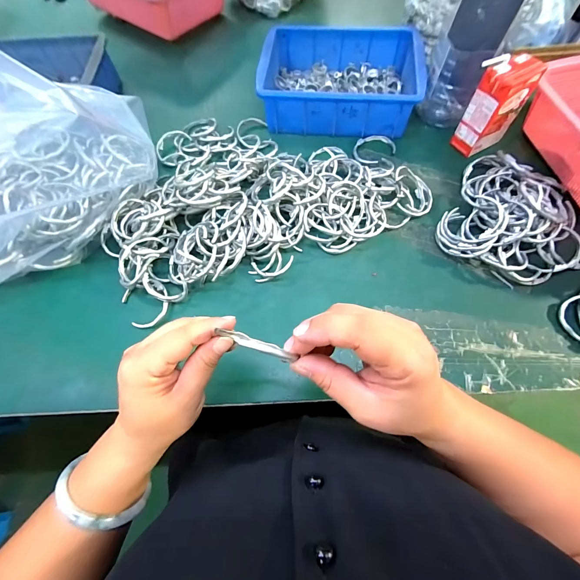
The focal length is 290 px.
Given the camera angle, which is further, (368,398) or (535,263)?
(535,263)

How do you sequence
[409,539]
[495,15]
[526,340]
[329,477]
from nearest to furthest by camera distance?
[409,539], [329,477], [526,340], [495,15]

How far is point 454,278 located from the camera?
0.37 m

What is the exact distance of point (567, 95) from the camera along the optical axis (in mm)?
442

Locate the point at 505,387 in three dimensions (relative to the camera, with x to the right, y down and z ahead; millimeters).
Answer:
(234, 106, 319)

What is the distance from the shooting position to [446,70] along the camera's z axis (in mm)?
415

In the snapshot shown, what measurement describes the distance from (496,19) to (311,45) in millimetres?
273

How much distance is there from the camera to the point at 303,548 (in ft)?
0.50

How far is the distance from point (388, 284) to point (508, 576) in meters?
0.27

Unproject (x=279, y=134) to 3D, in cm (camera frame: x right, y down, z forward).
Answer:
(-1.7, -25.9, 48.7)

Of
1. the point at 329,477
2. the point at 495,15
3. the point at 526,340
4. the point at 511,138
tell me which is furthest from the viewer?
the point at 511,138

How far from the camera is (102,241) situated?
1.294 feet

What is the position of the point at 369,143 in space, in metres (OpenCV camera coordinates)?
(0.127, -0.233, 0.466)

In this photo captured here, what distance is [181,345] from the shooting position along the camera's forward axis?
20.6 cm

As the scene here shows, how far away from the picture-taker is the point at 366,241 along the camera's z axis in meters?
0.40

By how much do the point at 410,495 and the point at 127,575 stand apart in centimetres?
17.4

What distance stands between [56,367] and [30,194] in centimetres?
20.9

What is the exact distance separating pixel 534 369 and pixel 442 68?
1.384ft

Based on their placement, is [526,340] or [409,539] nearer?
[409,539]

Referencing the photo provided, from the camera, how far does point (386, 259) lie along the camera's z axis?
0.39m

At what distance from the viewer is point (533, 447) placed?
21.8cm

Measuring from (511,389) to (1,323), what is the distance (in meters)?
0.60

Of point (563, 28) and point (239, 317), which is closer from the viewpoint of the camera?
point (239, 317)
